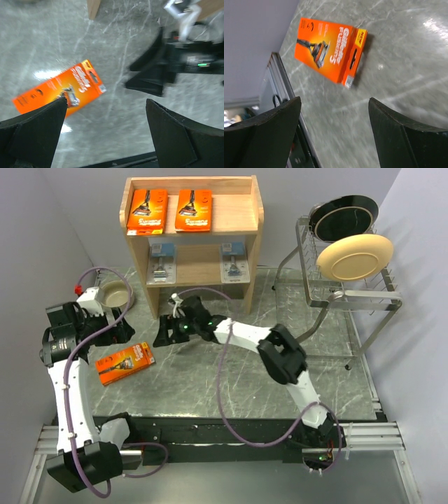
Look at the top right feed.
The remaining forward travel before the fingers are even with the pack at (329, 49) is 0.134 m.
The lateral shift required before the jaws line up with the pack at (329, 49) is 0.014 m left.
